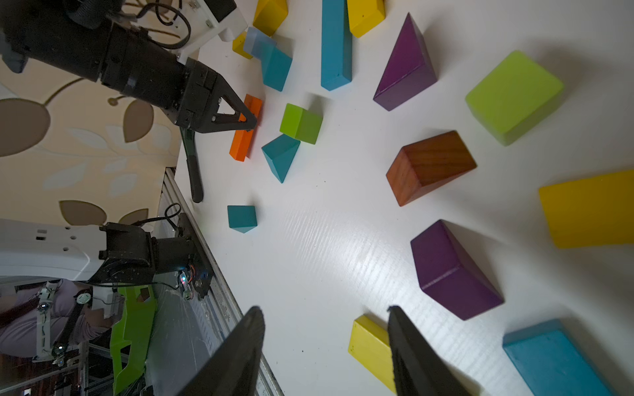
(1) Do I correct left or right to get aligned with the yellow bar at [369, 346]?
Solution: right
